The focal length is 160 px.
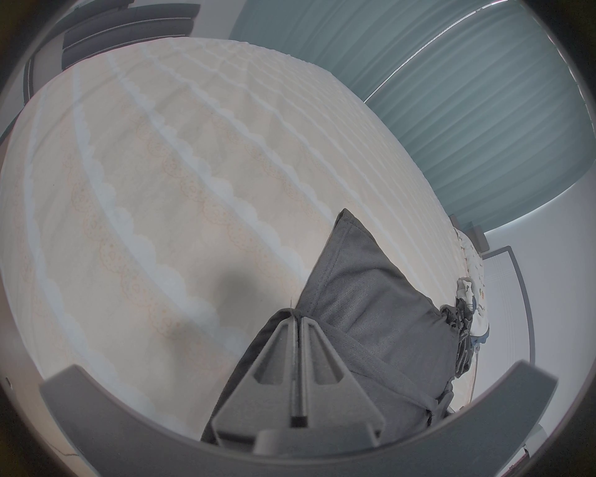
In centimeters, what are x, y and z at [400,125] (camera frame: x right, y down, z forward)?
(85.4, -93.5, 100.9)

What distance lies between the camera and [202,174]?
12.1 cm

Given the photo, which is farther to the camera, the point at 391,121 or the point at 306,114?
the point at 391,121

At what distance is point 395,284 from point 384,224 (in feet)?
0.358

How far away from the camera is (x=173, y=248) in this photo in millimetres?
92

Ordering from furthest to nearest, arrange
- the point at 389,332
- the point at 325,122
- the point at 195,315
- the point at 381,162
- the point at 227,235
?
1. the point at 381,162
2. the point at 325,122
3. the point at 389,332
4. the point at 227,235
5. the point at 195,315

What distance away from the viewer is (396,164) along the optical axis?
1.574ft

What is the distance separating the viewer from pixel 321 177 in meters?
0.204

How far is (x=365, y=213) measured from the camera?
23.2cm

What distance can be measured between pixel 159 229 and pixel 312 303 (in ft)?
0.421

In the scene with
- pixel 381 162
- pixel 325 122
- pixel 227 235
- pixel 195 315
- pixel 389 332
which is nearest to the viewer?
pixel 195 315

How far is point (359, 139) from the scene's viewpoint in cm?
36.3

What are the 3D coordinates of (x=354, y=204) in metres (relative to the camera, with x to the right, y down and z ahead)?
(0.082, -0.049, 0.224)

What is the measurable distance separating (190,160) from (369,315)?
22.7cm

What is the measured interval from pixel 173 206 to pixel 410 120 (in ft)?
5.272

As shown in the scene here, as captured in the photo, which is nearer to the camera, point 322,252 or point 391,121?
point 322,252

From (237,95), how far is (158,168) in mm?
176

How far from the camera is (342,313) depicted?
0.430ft

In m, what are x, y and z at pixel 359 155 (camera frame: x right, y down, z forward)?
(0.135, -0.182, 0.313)

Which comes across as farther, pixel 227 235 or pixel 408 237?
pixel 408 237

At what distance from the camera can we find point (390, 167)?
42.3 cm

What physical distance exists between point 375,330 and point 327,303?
6.9 cm

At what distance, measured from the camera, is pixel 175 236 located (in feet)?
0.314
